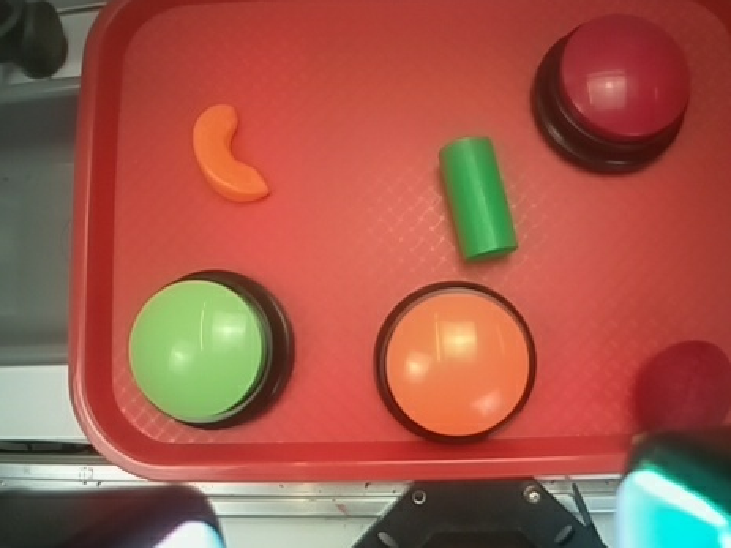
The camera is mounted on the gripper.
Suppose the orange crescent gets packed so it sits right over the orange button near (453, 357). In the photo, does the orange crescent move left or right?
(A) right
(B) left
Answer: (A) right
With a dark bar growing down from the image's top, would the green button near (202, 348) stay uncovered longer than the green cylinder near (477, 198)?
(A) yes
(B) no
Answer: (A) yes
For a person facing the camera, which one is on their right, the orange crescent or the orange button near (453, 357)?
(A) the orange crescent
(B) the orange button
Answer: (A) the orange crescent
Moving from the green button near (202, 348) to the red button near (611, 84), does the horizontal pixel coordinate increase?
(A) no
(B) yes
Answer: (B) yes
From the camera's view, which way should the red button near (611, 84) be slid if it is meant to get closer to the green cylinder near (477, 198) sideways: left or right?
(A) right
(B) left
Answer: (B) left
